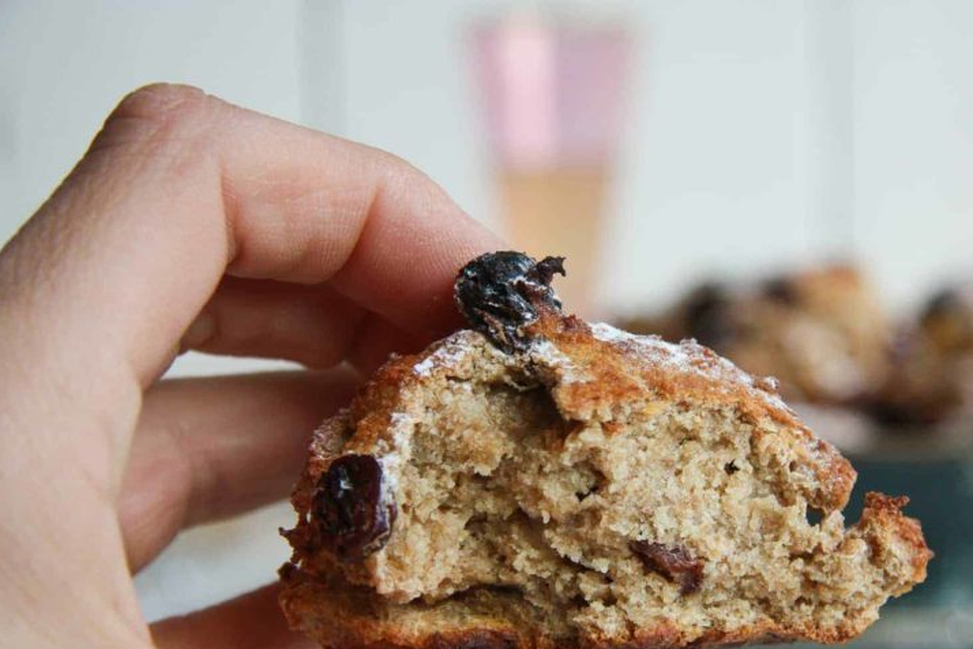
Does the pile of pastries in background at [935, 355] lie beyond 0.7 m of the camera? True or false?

False.

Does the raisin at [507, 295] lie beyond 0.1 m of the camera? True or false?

True.

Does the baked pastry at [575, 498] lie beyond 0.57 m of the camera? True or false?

False.

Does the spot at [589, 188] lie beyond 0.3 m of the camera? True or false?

True.

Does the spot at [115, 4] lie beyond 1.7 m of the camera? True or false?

False.

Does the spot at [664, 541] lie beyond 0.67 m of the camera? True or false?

False.

